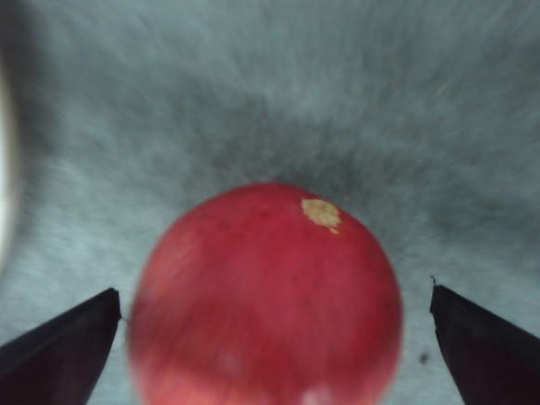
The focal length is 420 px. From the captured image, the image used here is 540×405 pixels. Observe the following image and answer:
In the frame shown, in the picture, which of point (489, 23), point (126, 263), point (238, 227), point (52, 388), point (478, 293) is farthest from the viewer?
point (126, 263)

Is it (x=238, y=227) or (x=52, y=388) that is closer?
(x=52, y=388)

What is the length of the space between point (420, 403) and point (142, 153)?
0.147 metres

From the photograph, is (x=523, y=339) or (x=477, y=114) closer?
(x=523, y=339)

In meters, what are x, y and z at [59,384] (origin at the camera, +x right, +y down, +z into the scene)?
(-0.043, 0.037, 0.088)

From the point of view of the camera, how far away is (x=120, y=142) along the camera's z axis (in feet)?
0.541

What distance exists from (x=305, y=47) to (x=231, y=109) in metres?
0.034

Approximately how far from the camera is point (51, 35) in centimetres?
16.0

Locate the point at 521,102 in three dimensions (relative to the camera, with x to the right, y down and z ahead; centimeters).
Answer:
(8.0, -3.2, 13.3)

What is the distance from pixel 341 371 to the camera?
0.096 metres

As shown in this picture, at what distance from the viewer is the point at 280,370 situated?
3.61 inches

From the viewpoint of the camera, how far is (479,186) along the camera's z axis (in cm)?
14.2

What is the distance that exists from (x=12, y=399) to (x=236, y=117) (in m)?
0.107

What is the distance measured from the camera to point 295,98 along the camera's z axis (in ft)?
0.483

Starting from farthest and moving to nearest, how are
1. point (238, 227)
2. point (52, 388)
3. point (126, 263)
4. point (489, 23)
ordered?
point (126, 263) → point (489, 23) → point (238, 227) → point (52, 388)

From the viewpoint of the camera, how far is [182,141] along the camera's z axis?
160 mm

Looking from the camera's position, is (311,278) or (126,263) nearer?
(311,278)

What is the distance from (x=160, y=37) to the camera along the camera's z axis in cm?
15.2

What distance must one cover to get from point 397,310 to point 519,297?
0.209 feet

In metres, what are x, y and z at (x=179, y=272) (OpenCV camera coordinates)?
(-0.022, 0.017, 0.103)

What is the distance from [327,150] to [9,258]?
14.9 centimetres

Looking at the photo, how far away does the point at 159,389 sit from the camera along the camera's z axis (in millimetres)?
96

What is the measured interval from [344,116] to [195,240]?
70mm
